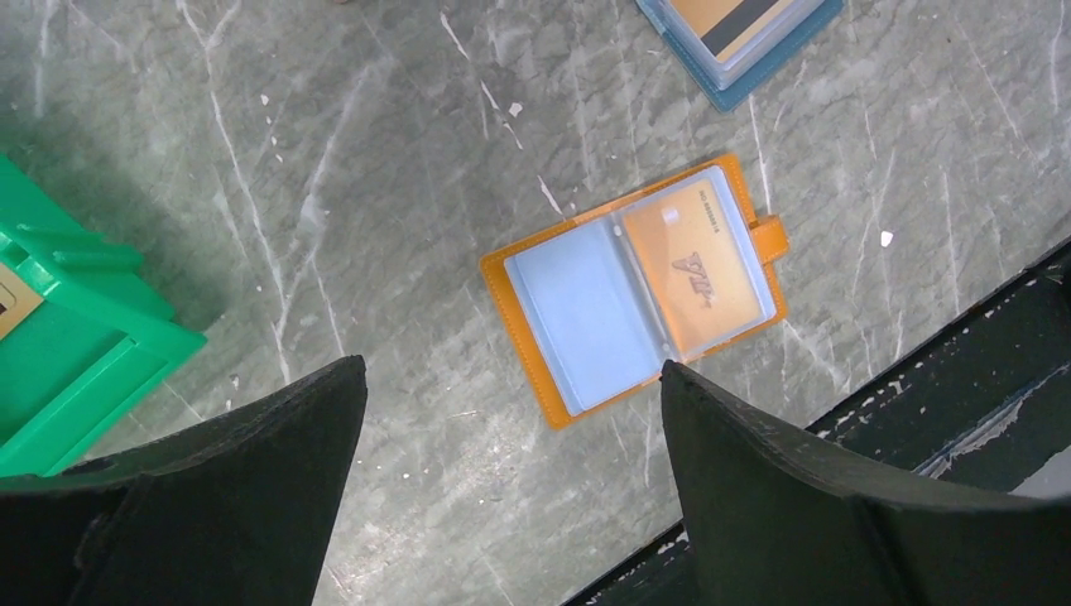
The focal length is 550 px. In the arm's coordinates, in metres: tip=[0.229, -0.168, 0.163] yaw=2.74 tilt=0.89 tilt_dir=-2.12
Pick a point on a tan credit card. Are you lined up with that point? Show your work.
Tan credit card: at (678, 232)
Going straight down, the gripper lands at: (472, 334)
Gap right in the picture ~ 0.112 m
Gap up in the picture ~ 0.057 m
Picture right, in the arm's axes = (cos(yaw), sin(yaw)) = (cos(2.74), sin(2.74)) = (-0.920, 0.391)
Picture up, in the arm's axes = (-sin(yaw), cos(yaw)) = (-0.391, -0.920)
Move = gap right * picture right + gap up * picture up = 0.112 * (-0.920, 0.391) + 0.057 * (-0.391, -0.920) = (-0.125, -0.009) m
Goal = tip + move = (0.229, -0.168) + (-0.125, -0.009) = (0.104, -0.177) m
Length of the move = sqrt((-0.125)**2 + (-0.009)**2) = 0.125 m
Lined up (within 0.02 m)? 0.125 >= 0.02, so no
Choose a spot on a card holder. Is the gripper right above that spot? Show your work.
Card holder: at (611, 303)
Going straight down, the gripper lands at: (472, 334)
Gap right in the picture ~ 0.076 m
Gap up in the picture ~ 0.017 m
Picture right, in the arm's axes = (cos(yaw), sin(yaw)) = (cos(2.74), sin(2.74)) = (-0.920, 0.391)
Picture up, in the arm's axes = (-sin(yaw), cos(yaw)) = (-0.391, -0.920)
Move = gap right * picture right + gap up * picture up = 0.076 * (-0.920, 0.391) + 0.017 * (-0.391, -0.920) = (-0.077, 0.014) m
Goal = tip + move = (0.229, -0.168) + (-0.077, 0.014) = (0.152, -0.154) m
Length of the move = sqrt((-0.077)**2 + 0.014**2) = 0.078 m
Lined up (within 0.02 m)? 0.078 >= 0.02, so no
